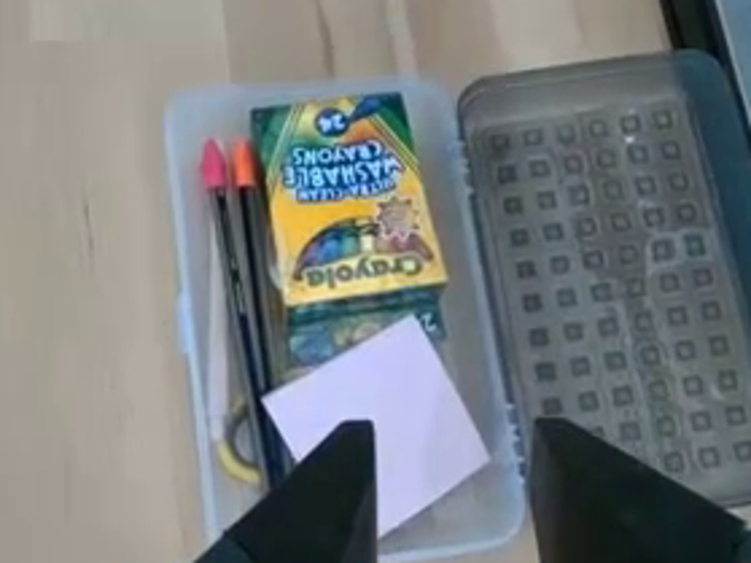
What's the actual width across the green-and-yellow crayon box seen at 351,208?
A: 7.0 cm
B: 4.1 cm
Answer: A
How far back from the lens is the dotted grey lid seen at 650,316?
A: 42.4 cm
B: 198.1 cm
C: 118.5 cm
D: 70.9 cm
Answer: A
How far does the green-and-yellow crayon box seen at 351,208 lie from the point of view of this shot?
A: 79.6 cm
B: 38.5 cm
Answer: B
